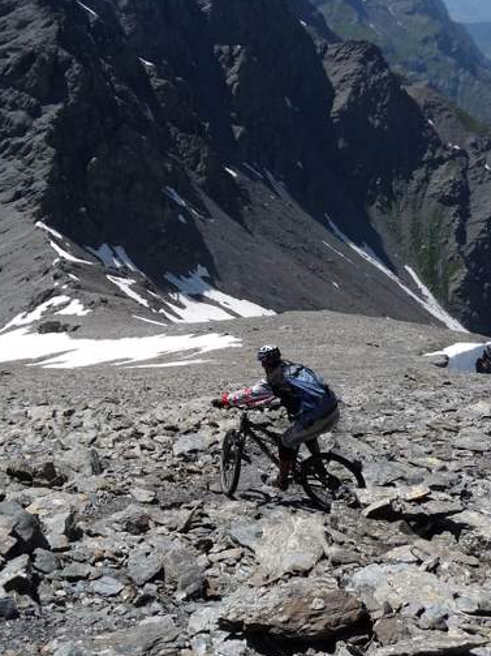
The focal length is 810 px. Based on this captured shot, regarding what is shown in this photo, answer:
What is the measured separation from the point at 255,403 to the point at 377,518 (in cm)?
268

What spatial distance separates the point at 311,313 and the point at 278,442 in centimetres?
4123

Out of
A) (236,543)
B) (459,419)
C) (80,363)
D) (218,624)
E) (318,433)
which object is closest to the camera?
(218,624)

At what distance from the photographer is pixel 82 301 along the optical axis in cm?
6147

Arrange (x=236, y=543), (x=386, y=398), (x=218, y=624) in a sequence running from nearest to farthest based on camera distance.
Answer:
(x=218, y=624), (x=236, y=543), (x=386, y=398)

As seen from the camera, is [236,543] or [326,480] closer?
[236,543]

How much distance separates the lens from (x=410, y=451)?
15769 mm

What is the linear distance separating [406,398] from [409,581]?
1249cm

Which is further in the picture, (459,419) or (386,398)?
(386,398)

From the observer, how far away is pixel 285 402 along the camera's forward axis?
43.3 feet

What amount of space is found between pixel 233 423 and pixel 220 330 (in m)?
30.2

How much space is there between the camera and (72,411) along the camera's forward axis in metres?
20.1

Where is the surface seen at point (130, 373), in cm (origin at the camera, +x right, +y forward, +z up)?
(-475, 3312, -190)

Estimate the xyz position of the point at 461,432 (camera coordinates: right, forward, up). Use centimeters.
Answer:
(448, 1697, -218)

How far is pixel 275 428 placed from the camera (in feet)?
59.0

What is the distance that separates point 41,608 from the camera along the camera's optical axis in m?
9.10

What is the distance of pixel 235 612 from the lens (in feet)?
27.8

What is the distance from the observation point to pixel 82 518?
1170 cm

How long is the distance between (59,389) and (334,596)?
20.5 meters

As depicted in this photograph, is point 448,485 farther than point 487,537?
Yes

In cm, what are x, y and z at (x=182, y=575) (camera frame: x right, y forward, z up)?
(-77, 984, -308)

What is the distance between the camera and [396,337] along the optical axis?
137 feet

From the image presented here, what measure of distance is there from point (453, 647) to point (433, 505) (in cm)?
432
